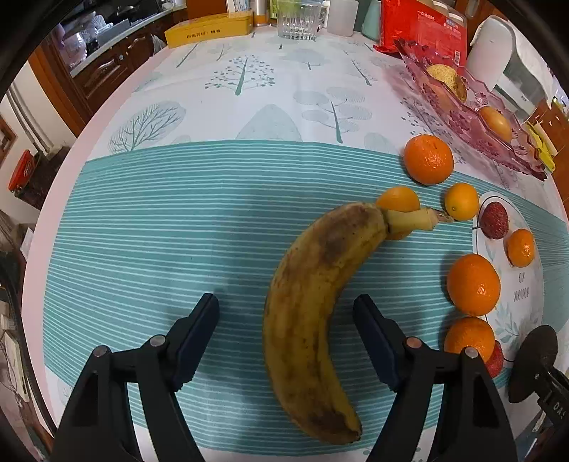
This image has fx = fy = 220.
From where this photo was taken, how far away is pixel 111,313? Tell me briefly.

Roughly 4.4 inches from the viewpoint.

Where in the image do you see a small orange, and how far from the camera (in inches)?

398,200, 4.6 inches

Work out which of pixel 372,100 and the banana at 313,320 is closer to the camera. Answer in a sentence.

The banana at 313,320 is closer to the camera.

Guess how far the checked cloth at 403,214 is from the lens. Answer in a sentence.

I can't see the checked cloth here.

Distance from pixel 141,299 to pixel 355,209? Answer in a sentence.

They're about 5.6 inches apart.

Point to the striped cloth.

160,231

